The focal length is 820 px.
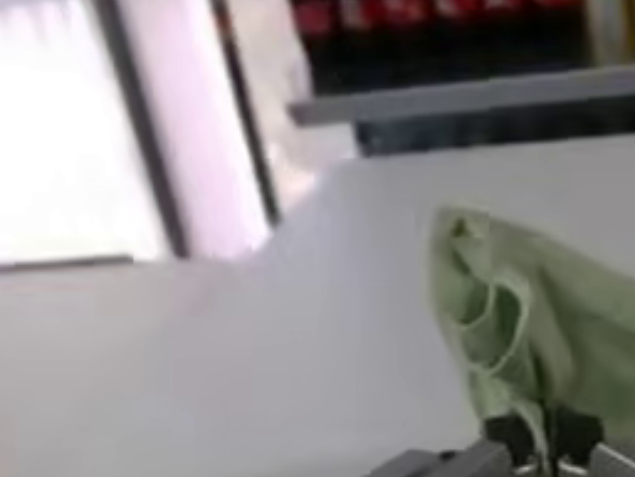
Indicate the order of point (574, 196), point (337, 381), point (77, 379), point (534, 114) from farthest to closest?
1. point (534, 114)
2. point (574, 196)
3. point (77, 379)
4. point (337, 381)

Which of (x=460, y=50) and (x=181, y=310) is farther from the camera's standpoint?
(x=460, y=50)

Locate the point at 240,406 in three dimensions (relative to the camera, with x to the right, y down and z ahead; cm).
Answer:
(-3.4, 7.9, 40.1)

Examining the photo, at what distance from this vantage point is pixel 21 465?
1.322 ft

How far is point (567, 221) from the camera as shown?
1.621 ft

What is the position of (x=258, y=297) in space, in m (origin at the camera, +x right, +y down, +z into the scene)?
(-0.032, 0.035, 0.503)

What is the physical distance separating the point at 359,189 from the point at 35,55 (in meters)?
1.75

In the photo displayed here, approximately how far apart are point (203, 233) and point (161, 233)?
0.339 feet

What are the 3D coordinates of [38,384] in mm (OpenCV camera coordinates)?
(-143, 77, 471)

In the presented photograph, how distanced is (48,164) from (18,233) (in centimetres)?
24.0

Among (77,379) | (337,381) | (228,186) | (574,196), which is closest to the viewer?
(337,381)

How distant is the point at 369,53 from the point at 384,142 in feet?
1.02

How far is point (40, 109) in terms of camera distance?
224.5 cm

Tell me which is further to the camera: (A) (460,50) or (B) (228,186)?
(B) (228,186)

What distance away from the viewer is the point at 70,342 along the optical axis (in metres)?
0.51

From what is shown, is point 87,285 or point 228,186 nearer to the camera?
point 87,285

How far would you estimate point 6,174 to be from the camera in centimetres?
236.2

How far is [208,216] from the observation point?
87.57 inches

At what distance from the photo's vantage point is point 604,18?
1.06 metres

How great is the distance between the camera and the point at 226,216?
2214mm

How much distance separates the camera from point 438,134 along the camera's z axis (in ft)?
4.57

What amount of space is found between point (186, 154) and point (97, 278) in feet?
5.25

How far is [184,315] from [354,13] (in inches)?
30.79
